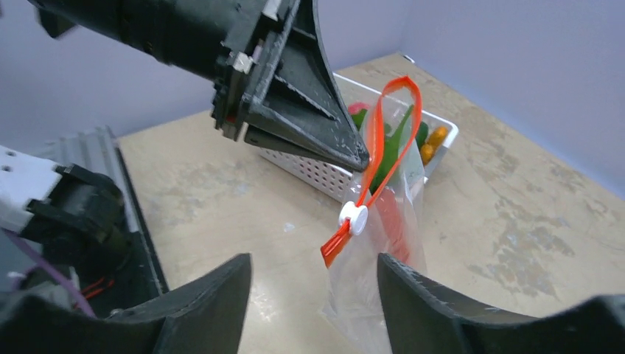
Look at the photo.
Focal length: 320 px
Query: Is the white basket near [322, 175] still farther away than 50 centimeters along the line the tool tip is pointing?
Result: no
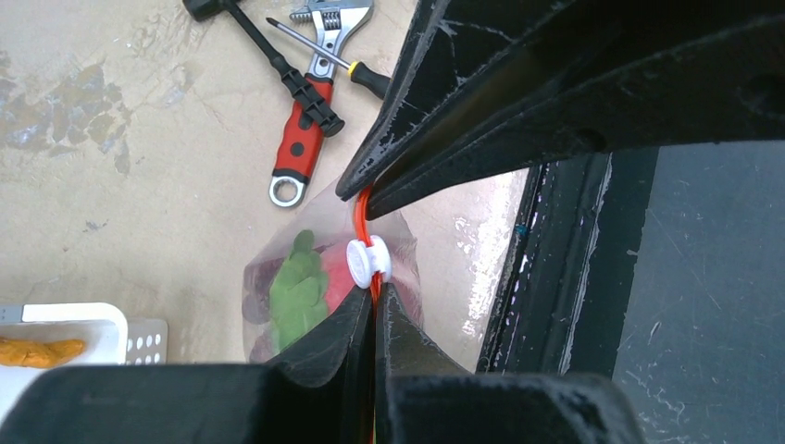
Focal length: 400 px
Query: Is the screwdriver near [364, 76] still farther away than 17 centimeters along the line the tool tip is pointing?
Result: yes
